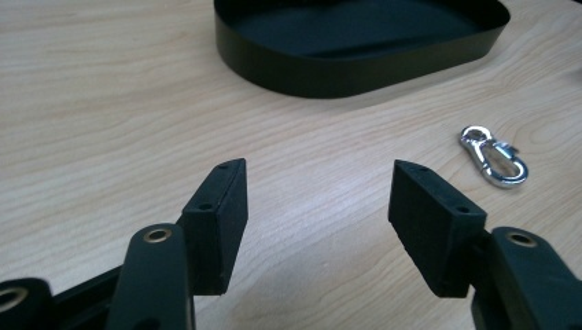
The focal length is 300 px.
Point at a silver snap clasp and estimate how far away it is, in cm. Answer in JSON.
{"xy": [494, 157], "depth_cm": 19.0}
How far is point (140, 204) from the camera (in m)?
0.144
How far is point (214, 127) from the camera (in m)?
0.183
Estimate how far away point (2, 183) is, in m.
0.142
